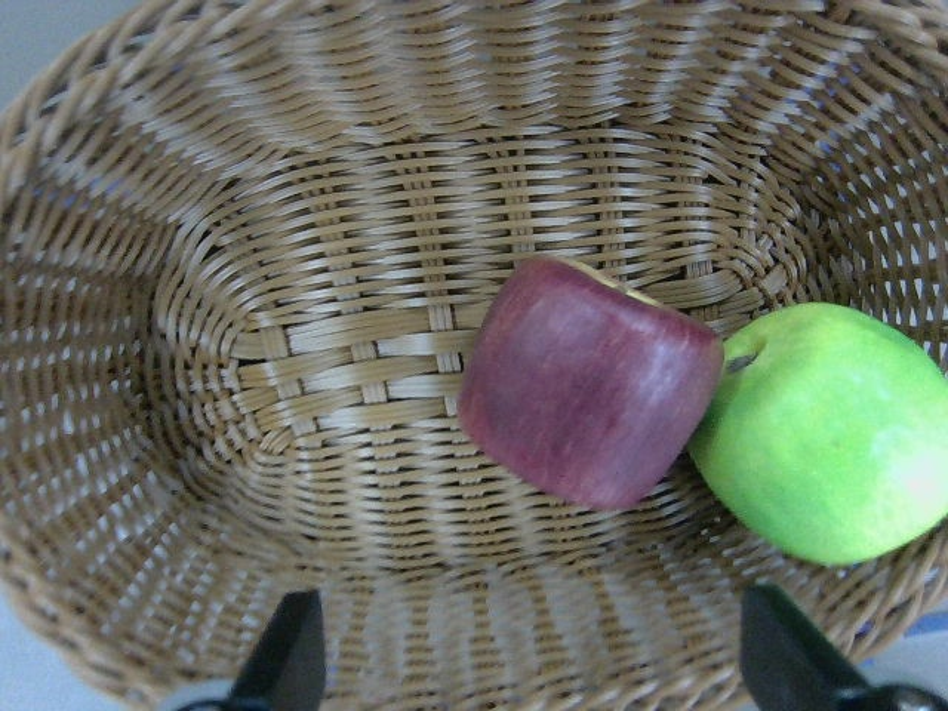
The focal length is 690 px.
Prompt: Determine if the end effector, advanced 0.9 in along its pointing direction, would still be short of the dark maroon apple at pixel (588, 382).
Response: Yes.

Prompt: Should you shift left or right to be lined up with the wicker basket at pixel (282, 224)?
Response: Left.

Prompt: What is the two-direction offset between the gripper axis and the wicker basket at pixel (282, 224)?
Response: Left 0.082 m and up 0.095 m.

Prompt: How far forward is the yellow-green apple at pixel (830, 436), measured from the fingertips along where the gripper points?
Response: About 0.048 m.

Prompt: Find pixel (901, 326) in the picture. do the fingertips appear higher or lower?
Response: Lower.

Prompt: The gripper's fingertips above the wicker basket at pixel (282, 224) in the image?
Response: No.

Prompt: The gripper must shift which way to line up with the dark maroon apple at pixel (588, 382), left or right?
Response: Right.

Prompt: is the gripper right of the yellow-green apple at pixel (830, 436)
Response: No.

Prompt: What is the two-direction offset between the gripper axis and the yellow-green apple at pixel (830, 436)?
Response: Right 0.093 m and up 0.029 m.

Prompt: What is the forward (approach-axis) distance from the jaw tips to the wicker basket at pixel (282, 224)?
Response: About 0.098 m.

